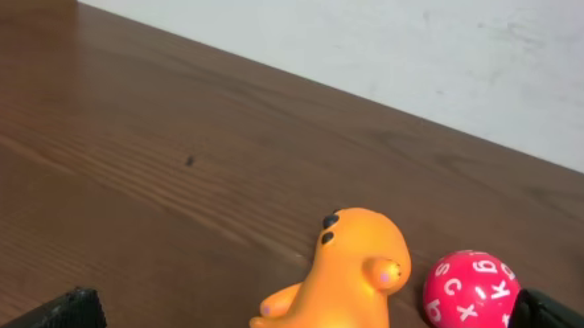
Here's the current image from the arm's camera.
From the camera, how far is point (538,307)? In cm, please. Close to 8.4 centimeters.
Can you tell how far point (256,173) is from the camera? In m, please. Point (256,173) sits about 0.417 meters away.
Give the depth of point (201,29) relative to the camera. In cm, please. Looks like 64.5 centimeters.
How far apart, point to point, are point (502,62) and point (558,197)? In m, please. They're about 0.179 meters apart.
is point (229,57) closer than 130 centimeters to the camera Yes.
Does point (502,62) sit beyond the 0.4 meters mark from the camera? Yes.
